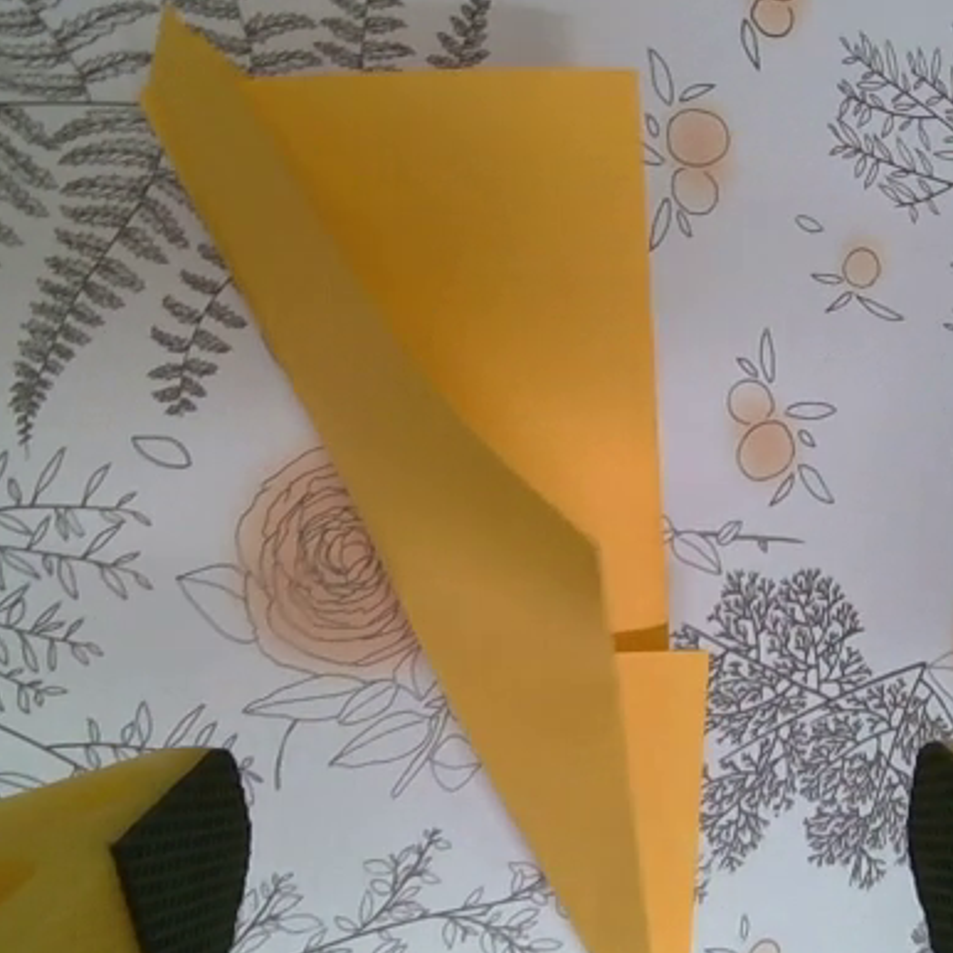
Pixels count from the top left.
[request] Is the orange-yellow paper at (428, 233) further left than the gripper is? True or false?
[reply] true
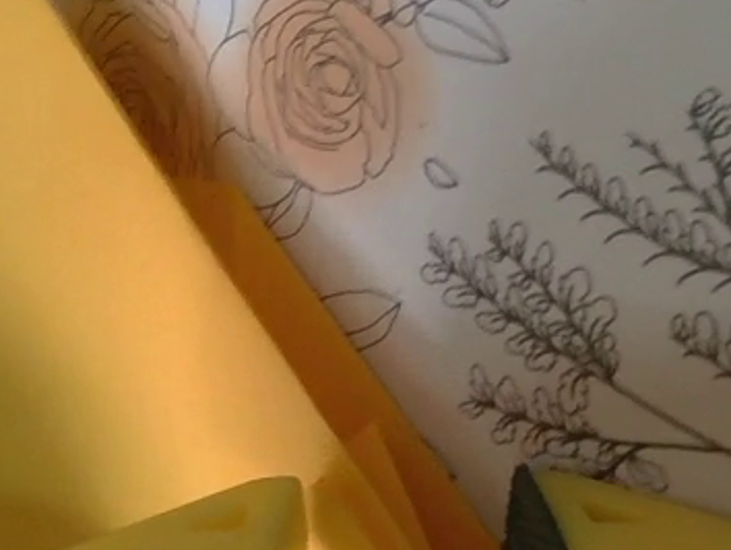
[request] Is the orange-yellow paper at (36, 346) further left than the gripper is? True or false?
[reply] true
